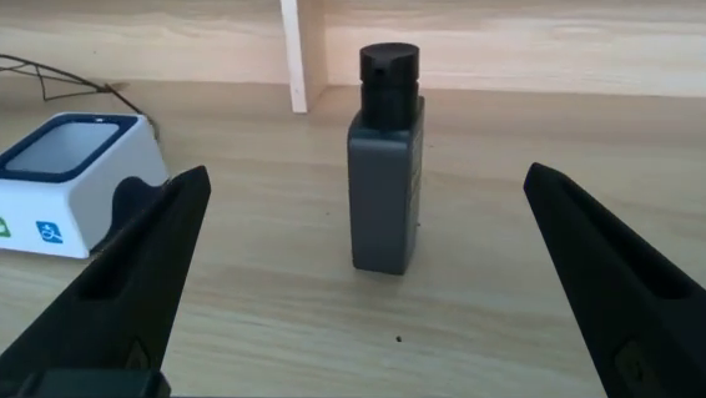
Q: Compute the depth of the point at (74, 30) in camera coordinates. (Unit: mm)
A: 626
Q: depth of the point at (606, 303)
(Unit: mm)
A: 88
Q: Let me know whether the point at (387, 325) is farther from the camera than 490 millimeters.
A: Nope.
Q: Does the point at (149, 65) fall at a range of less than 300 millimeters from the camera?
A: Nope.
